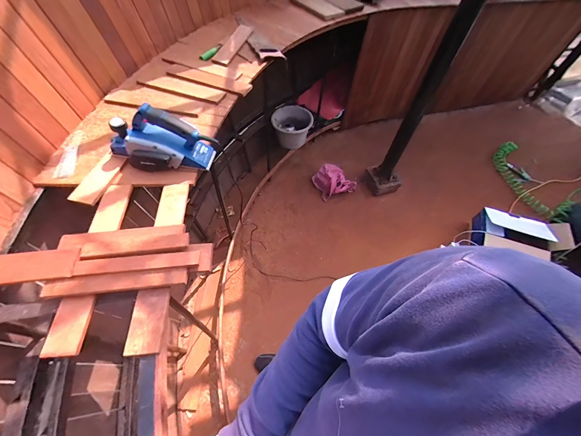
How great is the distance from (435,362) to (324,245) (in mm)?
1445

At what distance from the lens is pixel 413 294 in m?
0.211

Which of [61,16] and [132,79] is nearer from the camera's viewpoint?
[61,16]

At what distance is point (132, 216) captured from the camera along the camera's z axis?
3.478ft

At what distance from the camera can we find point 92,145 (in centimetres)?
76.9

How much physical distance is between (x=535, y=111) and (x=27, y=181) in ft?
10.159

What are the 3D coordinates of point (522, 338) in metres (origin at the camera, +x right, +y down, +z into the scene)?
(0.136, 0.071, 0.153)

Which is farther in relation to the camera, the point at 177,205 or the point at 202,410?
the point at 202,410

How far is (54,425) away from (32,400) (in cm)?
8.2

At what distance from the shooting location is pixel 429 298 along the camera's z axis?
190mm

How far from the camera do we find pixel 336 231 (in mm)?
1686

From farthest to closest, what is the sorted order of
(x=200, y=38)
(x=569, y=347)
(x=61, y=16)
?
1. (x=200, y=38)
2. (x=61, y=16)
3. (x=569, y=347)

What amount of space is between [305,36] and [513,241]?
58.70 inches

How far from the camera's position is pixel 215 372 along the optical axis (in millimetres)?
1180

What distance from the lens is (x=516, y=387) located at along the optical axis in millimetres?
146

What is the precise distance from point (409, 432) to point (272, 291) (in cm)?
126.5

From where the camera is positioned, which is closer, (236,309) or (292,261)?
(236,309)

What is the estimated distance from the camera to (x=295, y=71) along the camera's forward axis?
1782 millimetres

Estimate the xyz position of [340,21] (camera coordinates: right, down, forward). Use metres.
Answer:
(0.256, -1.009, 1.341)

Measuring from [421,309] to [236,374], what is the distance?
1.228 metres

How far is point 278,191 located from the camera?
1736mm

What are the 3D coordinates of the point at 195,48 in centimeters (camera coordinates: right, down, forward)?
(-41.2, -73.2, 112.9)

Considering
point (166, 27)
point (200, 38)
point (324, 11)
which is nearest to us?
point (166, 27)
